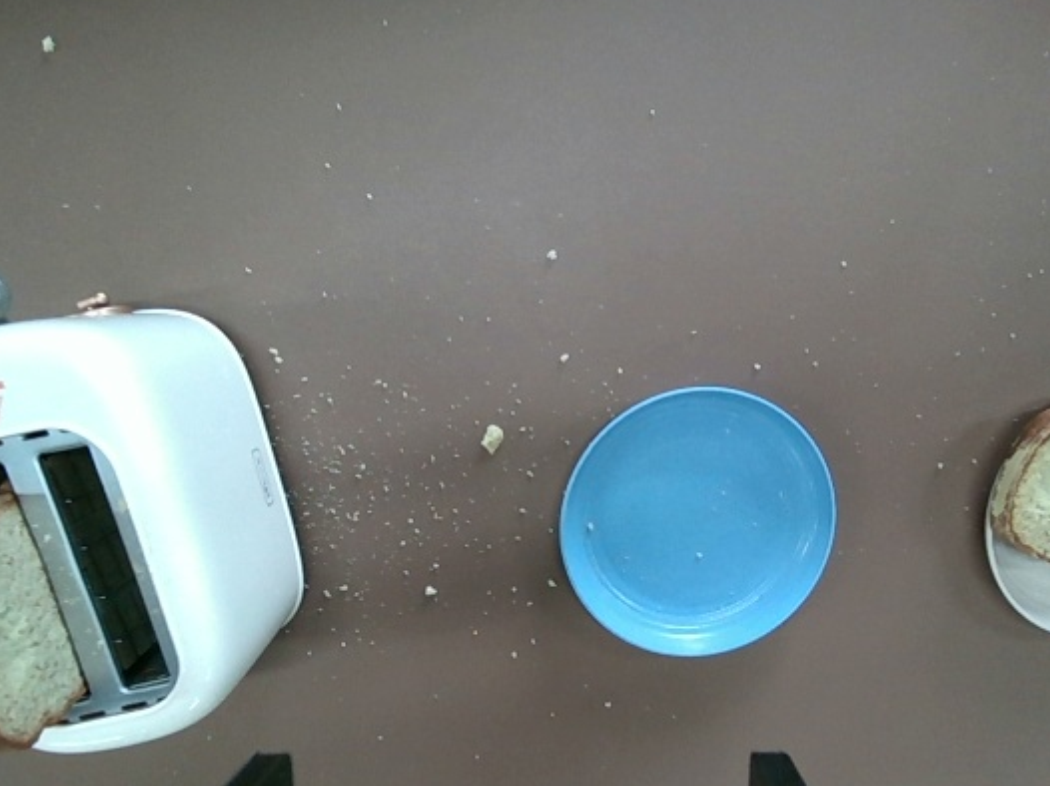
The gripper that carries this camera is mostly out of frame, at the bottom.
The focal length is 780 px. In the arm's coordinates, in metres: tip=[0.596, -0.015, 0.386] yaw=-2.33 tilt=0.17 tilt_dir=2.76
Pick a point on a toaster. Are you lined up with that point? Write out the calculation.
Toaster: at (116, 413)
Going straight down, the gripper lands at: (522, 429)
Offset right in the picture ≈ -0.192 m
Offset up in the picture ≈ 0.044 m
Picture right, in the arm's axes = (cos(yaw), sin(yaw)) = (cos(-2.33), sin(-2.33)) = (-0.688, -0.725)
Picture up, in the arm's axes = (-sin(yaw), cos(yaw)) = (0.725, -0.688)
Move = offset right * picture right + offset up * picture up = -0.192 * (-0.688, -0.725) + 0.044 * (0.725, -0.688) = (0.164, 0.109) m
Goal = tip + move = (0.596, -0.015) + (0.164, 0.109) = (0.760, 0.094) m
Length of the move = sqrt(0.164^2 + 0.109^2) = 0.197 m
Lined up (within 0.02 m)? 0.197 >= 0.02, so no
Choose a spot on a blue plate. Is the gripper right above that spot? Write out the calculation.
Blue plate: at (697, 527)
Going straight down, the gripper lands at: (522, 429)
Offset right in the picture ≈ 0.125 m
Offset up in the picture ≈ -0.075 m
Picture right, in the arm's axes = (cos(yaw), sin(yaw)) = (cos(-2.33), sin(-2.33)) = (-0.688, -0.725)
Picture up, in the arm's axes = (-sin(yaw), cos(yaw)) = (0.725, -0.688)
Move = offset right * picture right + offset up * picture up = 0.125 * (-0.688, -0.725) + (-0.075) * (0.725, -0.688) = (-0.140, -0.039) m
Goal = tip + move = (0.596, -0.015) + (-0.140, -0.039) = (0.456, -0.054) m
Length of the move = sqrt((-0.140)^2 + (-0.039)^2) = 0.145 m
Lined up (within 0.02 m)? 0.145 >= 0.02, so no
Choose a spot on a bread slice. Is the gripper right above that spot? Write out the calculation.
Bread slice: at (4, 677)
Going straight down, the gripper lands at: (522, 429)
Offset right in the picture ≈ -0.234 m
Offset up in the picture ≈ -0.067 m
Picture right, in the arm's axes = (cos(yaw), sin(yaw)) = (cos(-2.33), sin(-2.33)) = (-0.688, -0.725)
Picture up, in the arm's axes = (-sin(yaw), cos(yaw)) = (0.725, -0.688)
Move = offset right * picture right + offset up * picture up = -0.234 * (-0.688, -0.725) + (-0.067) * (0.725, -0.688) = (0.112, 0.216) m
Goal = tip + move = (0.596, -0.015) + (0.112, 0.216) = (0.708, 0.201) m
Length of the move = sqrt(0.112^2 + 0.216^2) = 0.243 m
Lined up (within 0.02 m)? 0.243 >= 0.02, so no
